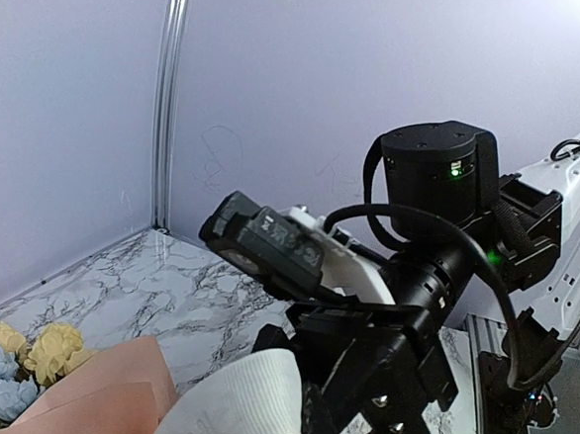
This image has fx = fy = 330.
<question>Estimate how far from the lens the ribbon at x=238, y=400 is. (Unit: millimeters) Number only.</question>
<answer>75</answer>
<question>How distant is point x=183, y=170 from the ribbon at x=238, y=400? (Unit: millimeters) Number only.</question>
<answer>715</answer>
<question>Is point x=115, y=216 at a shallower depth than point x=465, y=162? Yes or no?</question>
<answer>no</answer>
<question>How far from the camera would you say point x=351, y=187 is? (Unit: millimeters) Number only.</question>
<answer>602</answer>
